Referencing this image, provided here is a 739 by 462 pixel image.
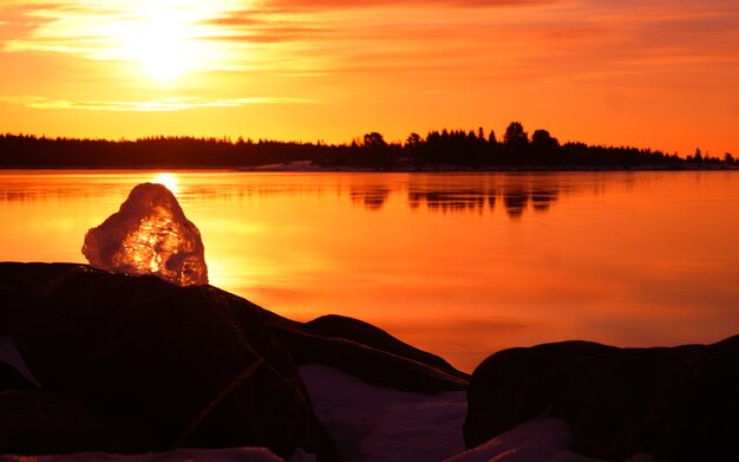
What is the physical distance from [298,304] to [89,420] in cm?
1089

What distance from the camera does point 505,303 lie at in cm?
1714

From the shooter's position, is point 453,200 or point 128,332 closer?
point 128,332

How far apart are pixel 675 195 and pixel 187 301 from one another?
59.2m

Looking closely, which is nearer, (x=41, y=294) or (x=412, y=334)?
(x=41, y=294)

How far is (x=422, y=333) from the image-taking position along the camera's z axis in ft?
46.8

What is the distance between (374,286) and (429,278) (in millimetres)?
1680

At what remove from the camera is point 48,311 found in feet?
22.3

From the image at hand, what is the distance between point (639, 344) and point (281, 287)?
7.94 meters

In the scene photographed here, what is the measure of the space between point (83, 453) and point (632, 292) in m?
14.8

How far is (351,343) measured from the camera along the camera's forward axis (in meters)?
9.30

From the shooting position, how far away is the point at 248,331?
730 cm

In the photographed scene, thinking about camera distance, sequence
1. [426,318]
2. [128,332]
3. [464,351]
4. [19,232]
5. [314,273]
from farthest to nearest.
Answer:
1. [19,232]
2. [314,273]
3. [426,318]
4. [464,351]
5. [128,332]

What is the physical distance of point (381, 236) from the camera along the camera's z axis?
30.4 meters

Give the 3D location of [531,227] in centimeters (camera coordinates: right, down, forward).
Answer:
(579, -13, 3381)

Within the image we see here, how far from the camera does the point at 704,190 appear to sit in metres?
69.4

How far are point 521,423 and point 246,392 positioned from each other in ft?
6.17

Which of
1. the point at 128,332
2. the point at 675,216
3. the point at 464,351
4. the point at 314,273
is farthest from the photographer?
the point at 675,216

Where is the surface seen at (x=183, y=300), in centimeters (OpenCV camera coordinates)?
(-132, 49, 672)

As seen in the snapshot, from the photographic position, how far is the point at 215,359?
21.3 feet

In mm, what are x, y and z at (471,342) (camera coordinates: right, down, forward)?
(1469, 1596, 13625)

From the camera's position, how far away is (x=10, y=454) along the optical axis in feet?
17.7

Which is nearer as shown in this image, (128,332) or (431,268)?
(128,332)
